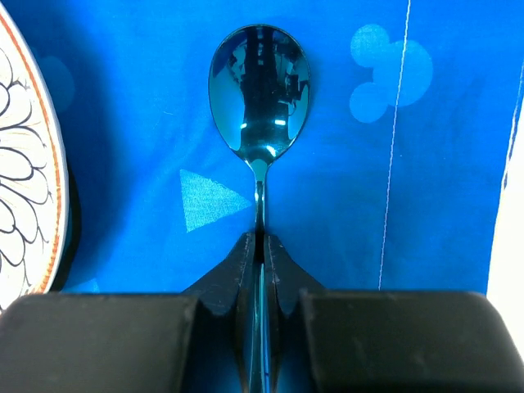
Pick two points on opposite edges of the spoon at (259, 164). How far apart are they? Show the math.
Actual size ≈ 9.1 cm
Edges: (259, 24), (259, 249)
Size in pixels = 249 − 24 = 225 px
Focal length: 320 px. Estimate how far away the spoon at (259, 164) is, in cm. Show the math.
Distance = focal length × actual size / size in pixels = 320 × 9.1 / 225 = 12.9 cm
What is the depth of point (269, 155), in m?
0.13
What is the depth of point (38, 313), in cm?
3.3
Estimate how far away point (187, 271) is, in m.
0.16
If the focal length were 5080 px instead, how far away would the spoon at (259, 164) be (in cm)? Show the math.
Distance = focal length × actual size / size in pixels = 5080 × 9.1 / 225 = 205.5 cm
